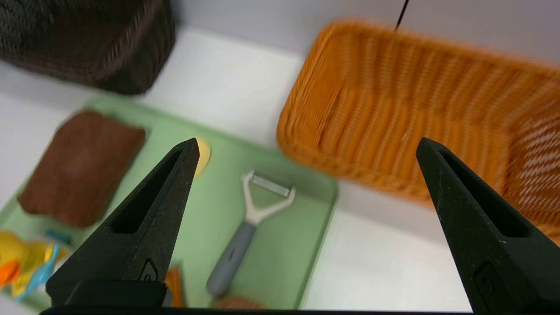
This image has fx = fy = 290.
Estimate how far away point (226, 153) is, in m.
0.380
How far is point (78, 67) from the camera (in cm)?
46.2
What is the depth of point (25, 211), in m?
0.308
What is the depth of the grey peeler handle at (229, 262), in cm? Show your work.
Real size ~ 8.5 cm
Edges: (212, 295), (250, 223)
Apparent size = sqrt((250 - 212)**2 + (295 - 223)**2) = 81 px
Distance = focal length * real size / apparent size = 290 * 8.5 / 81 = 30.4 cm
